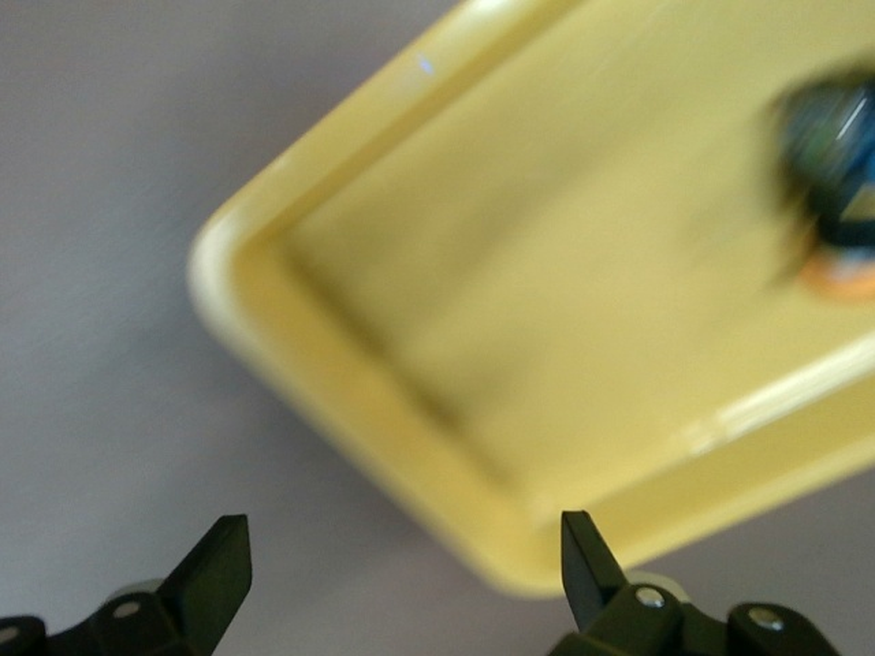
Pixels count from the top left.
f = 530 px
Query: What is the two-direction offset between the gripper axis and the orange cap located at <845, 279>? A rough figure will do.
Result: Right: 166 millimeters, up: 74 millimeters
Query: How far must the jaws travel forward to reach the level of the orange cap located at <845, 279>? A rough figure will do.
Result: 44 millimeters
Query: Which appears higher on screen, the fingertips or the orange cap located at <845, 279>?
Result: The orange cap located at <845, 279>
